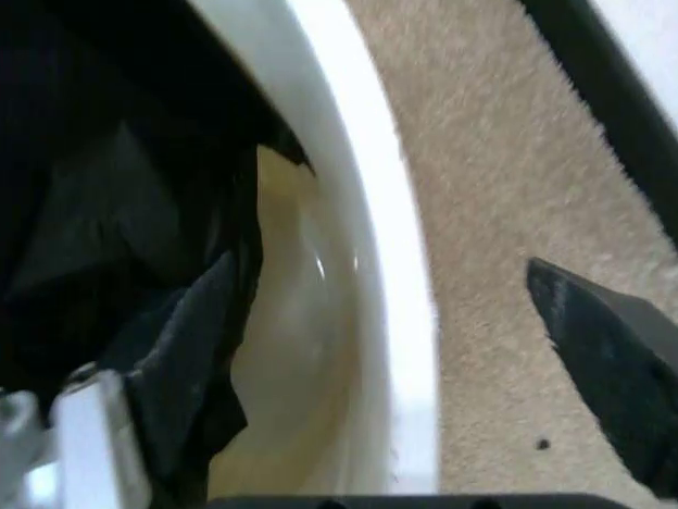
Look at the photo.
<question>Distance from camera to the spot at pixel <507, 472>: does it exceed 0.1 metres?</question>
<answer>yes</answer>
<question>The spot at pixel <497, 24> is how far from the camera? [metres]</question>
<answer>0.347 metres</answer>
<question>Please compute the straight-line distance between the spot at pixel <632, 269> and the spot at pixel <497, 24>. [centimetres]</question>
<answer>21.6 centimetres</answer>
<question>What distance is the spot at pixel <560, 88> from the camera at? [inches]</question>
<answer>13.2 inches</answer>
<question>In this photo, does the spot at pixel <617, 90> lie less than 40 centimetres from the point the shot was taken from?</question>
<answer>yes</answer>
